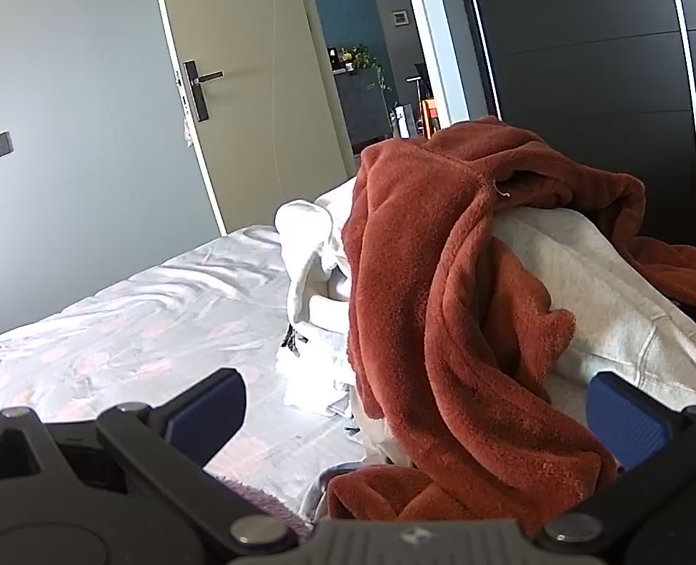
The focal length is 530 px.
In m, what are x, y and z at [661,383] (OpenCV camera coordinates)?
(0.237, 0.082, 0.356)

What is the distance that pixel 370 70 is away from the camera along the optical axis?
3623mm

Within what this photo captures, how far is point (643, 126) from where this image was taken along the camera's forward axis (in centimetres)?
140.8

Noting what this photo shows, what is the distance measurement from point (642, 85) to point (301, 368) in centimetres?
133.1

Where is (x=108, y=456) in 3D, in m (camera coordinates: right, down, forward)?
(-0.041, 0.030, 0.081)

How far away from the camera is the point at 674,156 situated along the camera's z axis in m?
1.37

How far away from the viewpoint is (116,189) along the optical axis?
6.606ft

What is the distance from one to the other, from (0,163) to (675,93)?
237.8cm

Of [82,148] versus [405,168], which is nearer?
[405,168]

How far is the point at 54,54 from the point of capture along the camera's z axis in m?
1.78

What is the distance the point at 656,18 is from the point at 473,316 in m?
1.41

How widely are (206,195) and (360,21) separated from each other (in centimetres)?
216.5

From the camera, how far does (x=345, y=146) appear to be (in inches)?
101.99

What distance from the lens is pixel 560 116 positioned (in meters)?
1.63

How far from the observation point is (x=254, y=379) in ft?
2.38

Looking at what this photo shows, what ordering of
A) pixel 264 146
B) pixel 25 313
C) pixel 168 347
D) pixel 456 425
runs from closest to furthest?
pixel 456 425 < pixel 168 347 < pixel 25 313 < pixel 264 146

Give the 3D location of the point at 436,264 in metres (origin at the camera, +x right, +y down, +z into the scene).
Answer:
(0.057, -0.011, 0.339)

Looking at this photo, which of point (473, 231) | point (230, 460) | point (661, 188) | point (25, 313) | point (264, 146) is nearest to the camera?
point (473, 231)

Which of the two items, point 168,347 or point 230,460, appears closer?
point 230,460

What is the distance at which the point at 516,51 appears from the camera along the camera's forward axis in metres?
1.64

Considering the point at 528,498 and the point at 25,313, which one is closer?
the point at 528,498

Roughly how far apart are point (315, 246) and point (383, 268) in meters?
0.17

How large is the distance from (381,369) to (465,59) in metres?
1.76
